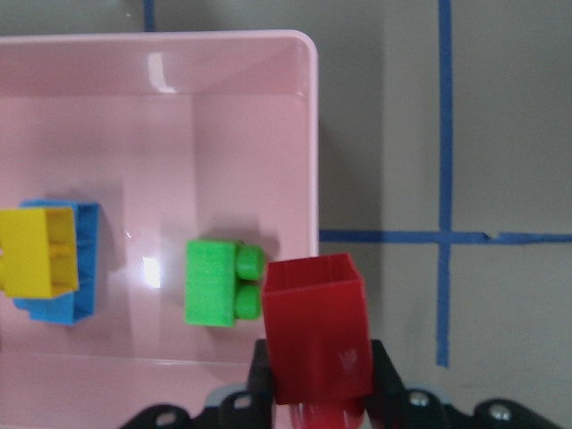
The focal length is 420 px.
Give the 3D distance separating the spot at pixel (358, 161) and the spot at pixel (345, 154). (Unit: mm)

12

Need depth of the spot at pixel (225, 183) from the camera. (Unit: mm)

345

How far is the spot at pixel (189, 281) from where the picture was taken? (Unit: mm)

314

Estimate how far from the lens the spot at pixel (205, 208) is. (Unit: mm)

347

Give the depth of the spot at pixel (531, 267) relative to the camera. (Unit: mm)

329

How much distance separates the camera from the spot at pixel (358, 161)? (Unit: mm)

338

